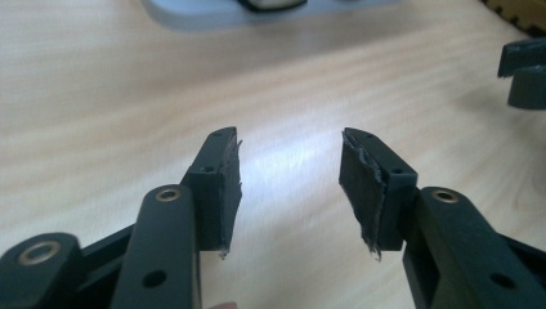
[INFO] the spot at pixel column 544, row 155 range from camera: 20.7 centimeters
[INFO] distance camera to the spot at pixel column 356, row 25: 22.3 centimeters
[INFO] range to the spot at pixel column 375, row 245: 8.3 centimeters
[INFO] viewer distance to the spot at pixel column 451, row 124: 19.6 centimeters
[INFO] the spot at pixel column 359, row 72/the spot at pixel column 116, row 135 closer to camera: The spot at pixel column 116, row 135
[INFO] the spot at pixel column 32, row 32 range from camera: 14.2 centimeters
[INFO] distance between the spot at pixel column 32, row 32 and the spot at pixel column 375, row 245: 18.7 centimeters
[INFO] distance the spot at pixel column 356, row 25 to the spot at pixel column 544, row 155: 17.2 centimeters
